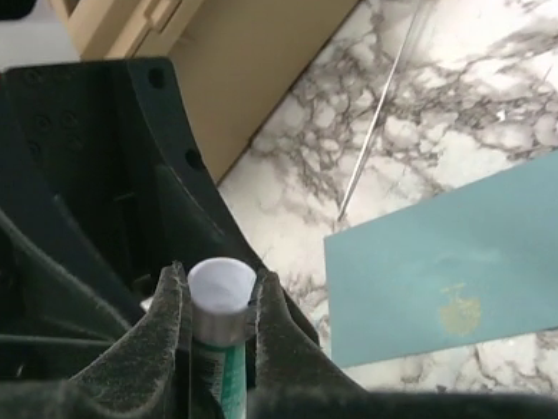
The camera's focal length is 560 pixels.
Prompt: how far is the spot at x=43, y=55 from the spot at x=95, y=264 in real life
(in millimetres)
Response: 88 millimetres

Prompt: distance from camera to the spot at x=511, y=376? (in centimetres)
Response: 35.1 centimetres

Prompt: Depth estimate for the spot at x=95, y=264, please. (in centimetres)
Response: 14.9 centimetres

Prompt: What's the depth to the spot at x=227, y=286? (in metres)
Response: 0.137 metres

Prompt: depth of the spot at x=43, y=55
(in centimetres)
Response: 19.4 centimetres

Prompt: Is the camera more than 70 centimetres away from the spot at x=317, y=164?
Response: no

